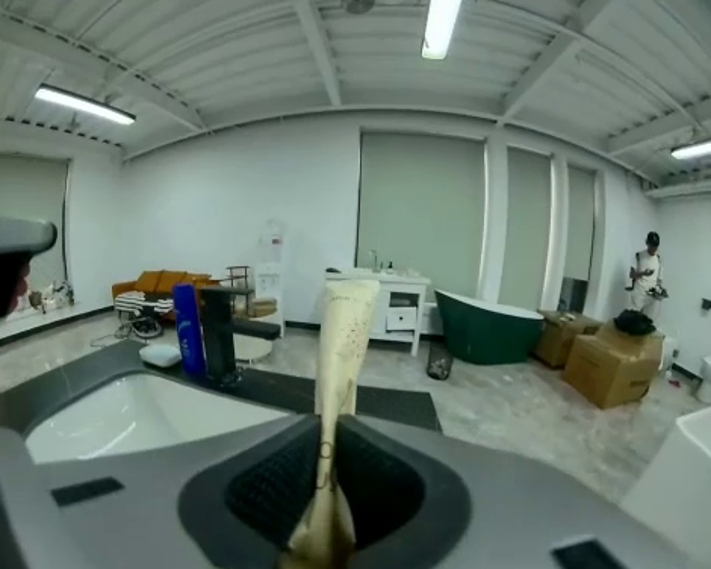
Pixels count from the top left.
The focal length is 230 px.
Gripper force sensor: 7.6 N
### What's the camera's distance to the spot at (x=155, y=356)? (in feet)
1.2 feet

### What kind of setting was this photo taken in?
It is a large indoor room with white walls and bathroom fixtures.

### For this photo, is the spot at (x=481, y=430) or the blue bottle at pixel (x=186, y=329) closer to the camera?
The blue bottle at pixel (x=186, y=329)

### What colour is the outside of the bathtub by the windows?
Dark green

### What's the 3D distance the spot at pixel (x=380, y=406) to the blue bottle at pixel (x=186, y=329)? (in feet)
1.3 feet

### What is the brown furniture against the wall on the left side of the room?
A sofa

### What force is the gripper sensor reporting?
7.6 N

